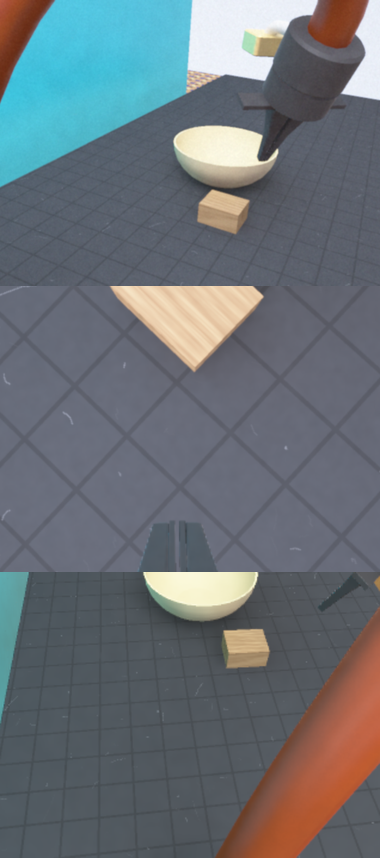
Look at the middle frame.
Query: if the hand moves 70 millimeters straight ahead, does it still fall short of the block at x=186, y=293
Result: yes
